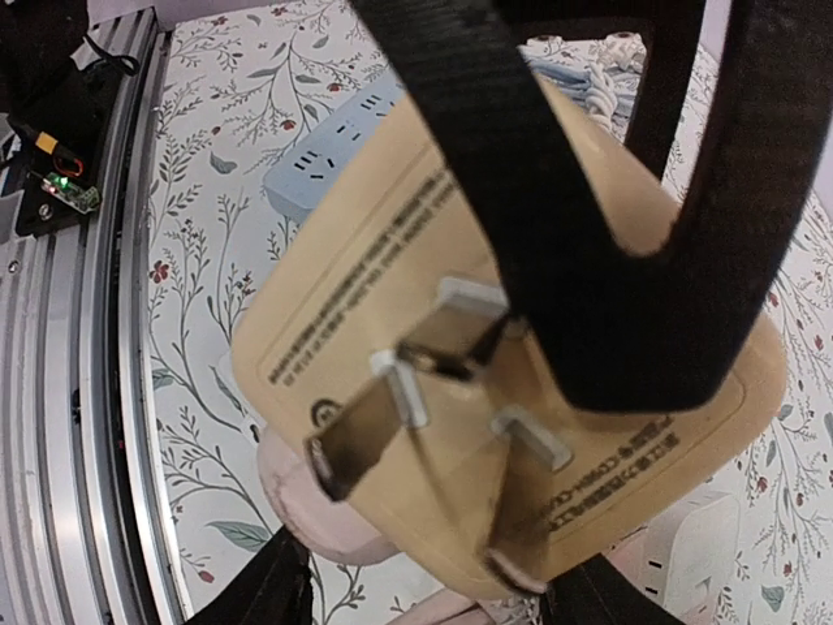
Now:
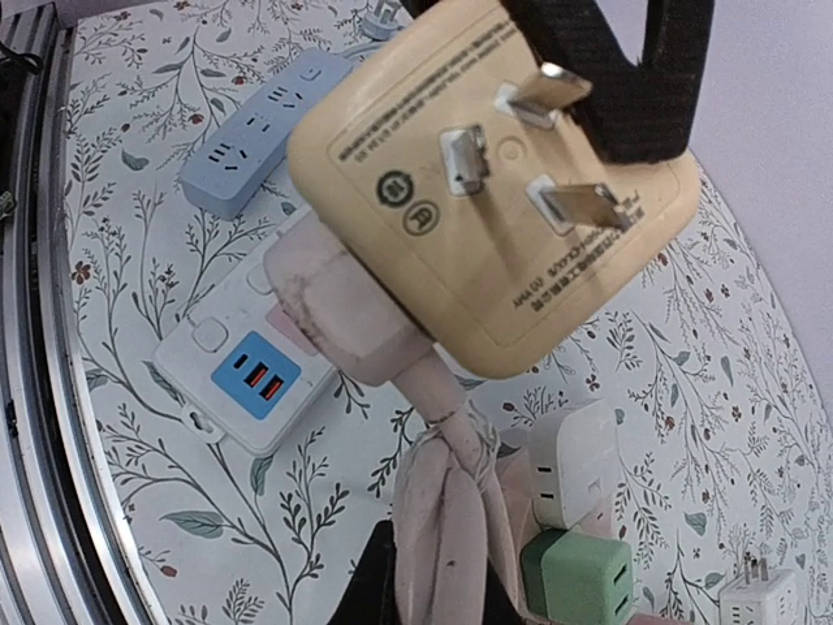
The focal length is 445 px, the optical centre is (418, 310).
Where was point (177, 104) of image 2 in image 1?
[270, 109]
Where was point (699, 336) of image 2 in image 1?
[805, 388]
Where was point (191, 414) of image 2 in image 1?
[252, 426]
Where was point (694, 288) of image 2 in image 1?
[804, 334]
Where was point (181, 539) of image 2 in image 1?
[223, 548]
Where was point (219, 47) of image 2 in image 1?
[315, 53]
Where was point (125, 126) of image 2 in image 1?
[216, 129]
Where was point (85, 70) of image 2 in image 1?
[180, 73]
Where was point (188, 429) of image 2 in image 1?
[246, 440]
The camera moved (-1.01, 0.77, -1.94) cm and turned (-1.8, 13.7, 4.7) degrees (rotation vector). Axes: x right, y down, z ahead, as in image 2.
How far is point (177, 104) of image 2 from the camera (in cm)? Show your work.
Same point in image 1: (270, 109)
Lens distortion: too large to triangulate
Depth by eye ≈ 28.7 cm
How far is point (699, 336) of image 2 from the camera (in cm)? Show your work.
Same point in image 1: (805, 388)
Lens distortion: too large to triangulate
Depth by eye ≈ 36.7 cm
